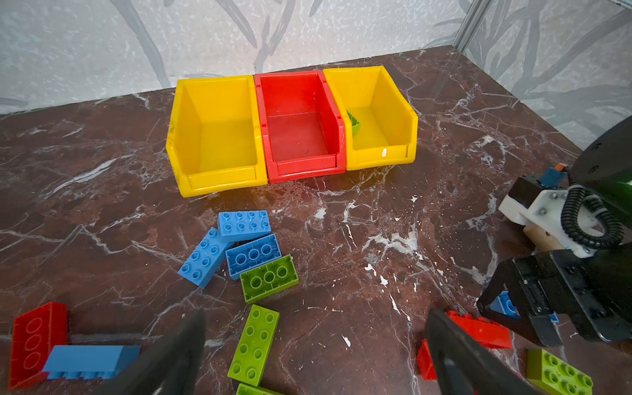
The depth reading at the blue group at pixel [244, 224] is 28 centimetres.
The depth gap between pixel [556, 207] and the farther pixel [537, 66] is 31 centimetres.
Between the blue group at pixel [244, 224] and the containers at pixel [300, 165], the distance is 11 centimetres.
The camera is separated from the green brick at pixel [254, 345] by 23 centimetres.
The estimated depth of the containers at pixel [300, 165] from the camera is 33 centimetres.
